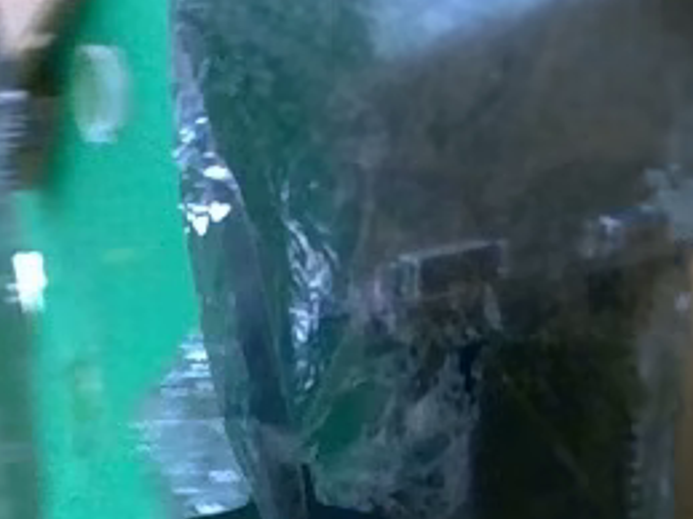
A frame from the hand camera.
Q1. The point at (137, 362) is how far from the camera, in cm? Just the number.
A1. 100.2

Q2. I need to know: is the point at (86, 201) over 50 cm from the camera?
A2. Yes.

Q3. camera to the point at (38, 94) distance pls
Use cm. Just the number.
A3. 111.4

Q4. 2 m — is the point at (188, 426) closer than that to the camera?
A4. Yes.

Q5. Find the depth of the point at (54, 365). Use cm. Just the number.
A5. 123.7

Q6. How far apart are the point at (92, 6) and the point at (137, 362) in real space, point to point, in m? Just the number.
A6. 0.353

